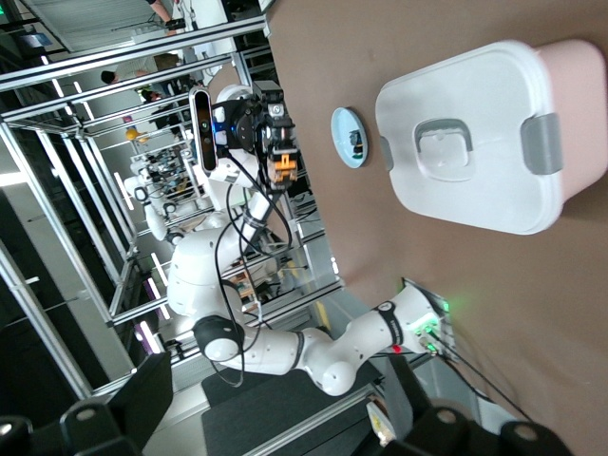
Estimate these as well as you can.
### I'd like the distance from the camera to the white box seen at 475,94. In inches, please.
18.0 inches

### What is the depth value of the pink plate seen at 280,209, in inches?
No pink plate in this image

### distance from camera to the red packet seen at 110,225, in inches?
Not in the image

### How far does the camera sit from the surface at 539,330, in inches?
28.1 inches

